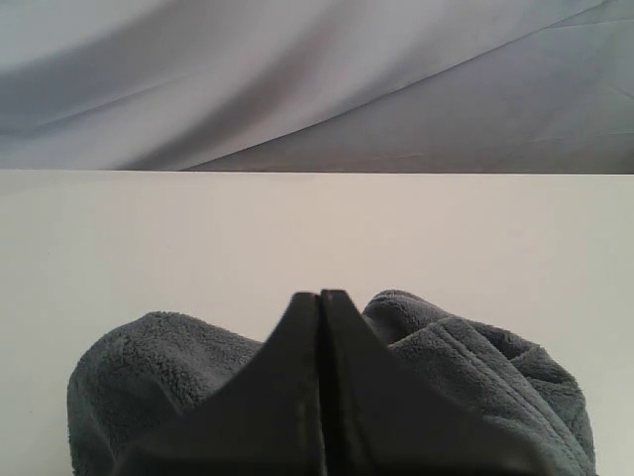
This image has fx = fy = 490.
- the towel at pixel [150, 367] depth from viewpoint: 222 mm
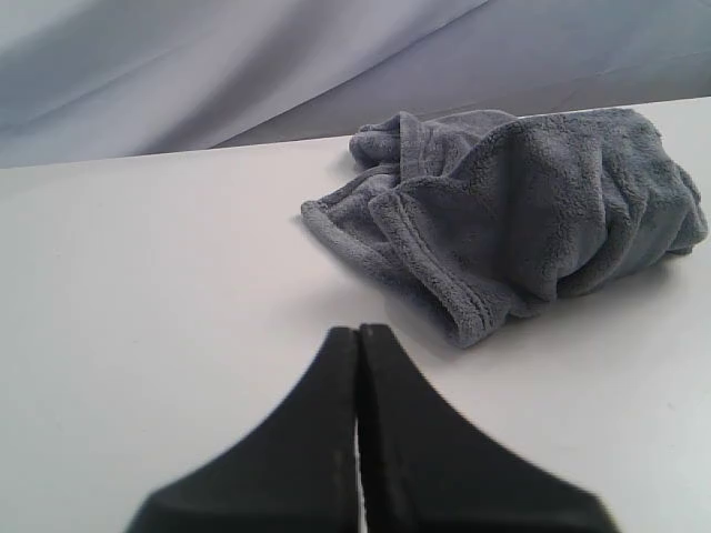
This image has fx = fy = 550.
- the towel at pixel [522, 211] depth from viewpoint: 352 mm
